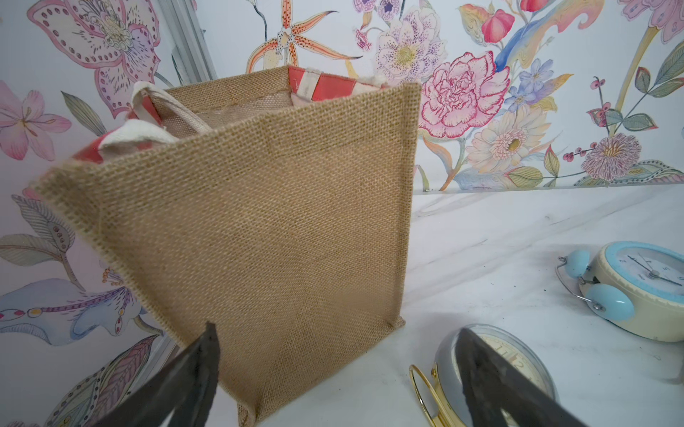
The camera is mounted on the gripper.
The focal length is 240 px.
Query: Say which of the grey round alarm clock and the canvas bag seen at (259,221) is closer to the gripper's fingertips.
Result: It's the canvas bag that's closer.
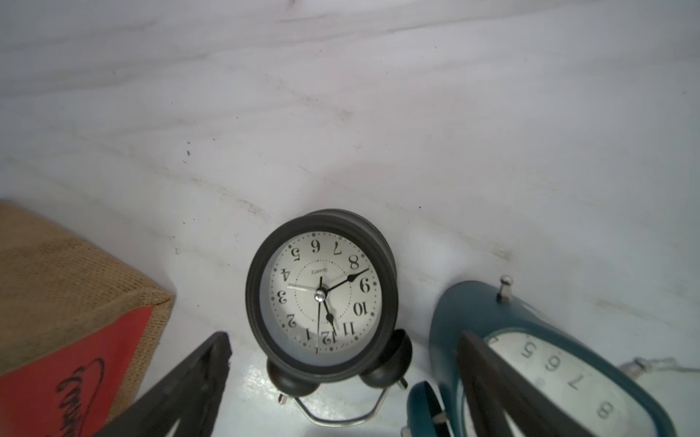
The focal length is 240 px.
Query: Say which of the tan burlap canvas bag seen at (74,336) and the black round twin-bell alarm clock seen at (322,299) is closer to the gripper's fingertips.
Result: It's the black round twin-bell alarm clock that's closer.
